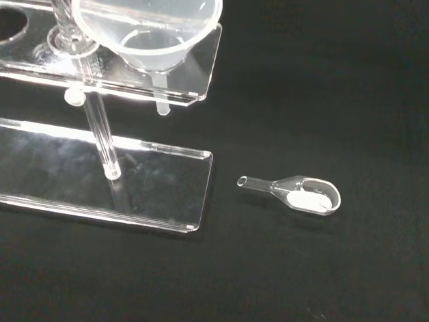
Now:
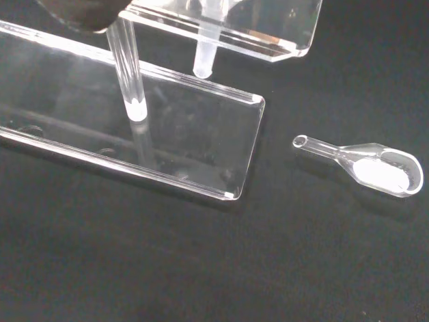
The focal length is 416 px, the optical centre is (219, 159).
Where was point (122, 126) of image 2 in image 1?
[101, 184]
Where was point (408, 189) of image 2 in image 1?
[331, 208]
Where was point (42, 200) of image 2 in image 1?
[39, 248]
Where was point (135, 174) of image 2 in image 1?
[114, 221]
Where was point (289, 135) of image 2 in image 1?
[235, 178]
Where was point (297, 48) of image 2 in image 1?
[198, 95]
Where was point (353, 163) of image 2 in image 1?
[286, 193]
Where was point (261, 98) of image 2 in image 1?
[210, 153]
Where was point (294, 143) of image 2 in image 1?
[238, 183]
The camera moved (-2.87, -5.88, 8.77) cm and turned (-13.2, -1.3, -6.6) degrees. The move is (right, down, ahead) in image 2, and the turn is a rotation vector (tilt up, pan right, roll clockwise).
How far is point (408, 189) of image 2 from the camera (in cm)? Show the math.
In image 1: (331, 208)
Lens distortion: small
Without the rotation = (331, 208) rotated by (13.2, 1.3, 6.6) degrees = (340, 125)
Shift in x = 340 - 408 = -68 px
Pixels from centre = 340 - 219 = 121 px
Depth = (focal length × move right - pixels from centre × move ahead) / shift = (416 × (-2.87) - 121 × 8.77) / (-68) = (-1193.92 - 1061.17) / (-68) = -2255.09 / (-68) = 33.2 cm
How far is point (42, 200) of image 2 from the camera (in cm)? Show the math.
In image 1: (39, 248)
Lens distortion: small
Without the rotation = (39, 248) rotated by (13.2, 1.3, 6.6) degrees = (50, 131)
Shift in y = 131 - 200 = -69 px
Pixels from centre = 131 - 159 = -28 px
Depth = (focal length × move down - pixels from centre × move ahead) / shift = (416 × (-5.88) - (-28) × 8.77) / (-69) = (-2446.08 - (-245.56)) / (-69) = -2200.52 / (-69) = 31.9 cm
